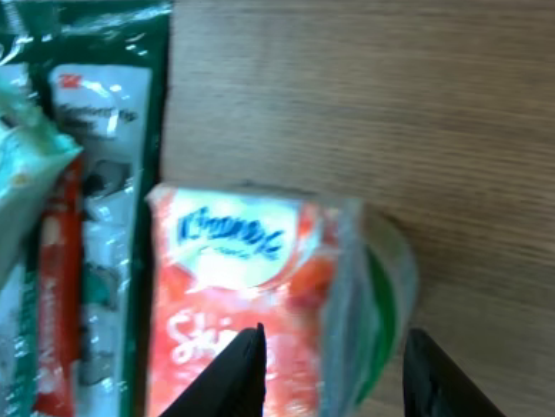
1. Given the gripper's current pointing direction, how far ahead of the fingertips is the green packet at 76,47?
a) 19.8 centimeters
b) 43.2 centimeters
a
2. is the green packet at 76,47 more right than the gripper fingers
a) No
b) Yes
a
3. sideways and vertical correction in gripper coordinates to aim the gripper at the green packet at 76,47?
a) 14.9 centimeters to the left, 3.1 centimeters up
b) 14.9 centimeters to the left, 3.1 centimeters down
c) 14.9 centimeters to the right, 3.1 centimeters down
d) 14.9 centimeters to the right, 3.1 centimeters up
a
